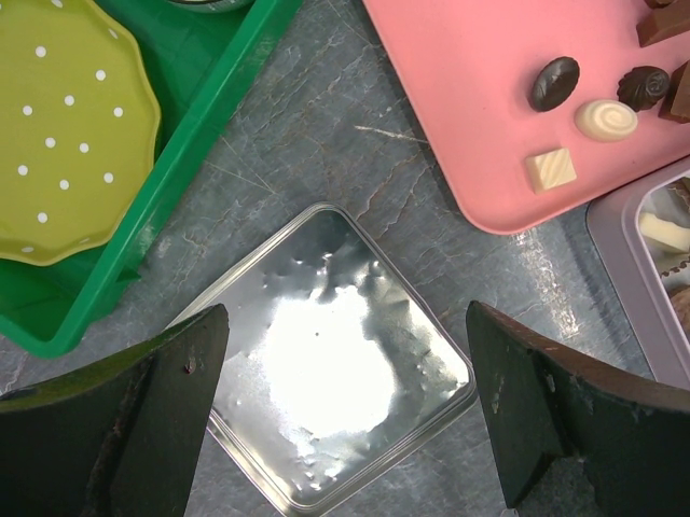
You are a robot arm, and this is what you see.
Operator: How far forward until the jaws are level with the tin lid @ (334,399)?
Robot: About 1.6 in.
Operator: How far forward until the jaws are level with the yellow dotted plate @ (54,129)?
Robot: About 7.4 in.
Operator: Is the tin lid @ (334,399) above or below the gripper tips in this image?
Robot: Below.
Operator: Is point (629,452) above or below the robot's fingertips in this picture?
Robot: Below.
